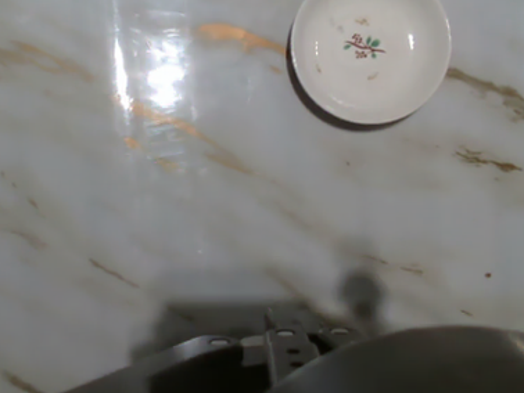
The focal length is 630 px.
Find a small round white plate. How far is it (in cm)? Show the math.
Position in the image: (372, 29)
Edges: (291, 44), (449, 44)
Size in pixels = 449 - 291 = 158 px
True size ~ 10.3 cm
Depth = focal length * true size / size in pixels = 630 * 10.3 / 158 = 41.1 cm
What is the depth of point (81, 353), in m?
0.416
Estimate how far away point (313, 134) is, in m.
0.420
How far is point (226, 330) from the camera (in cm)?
41.9
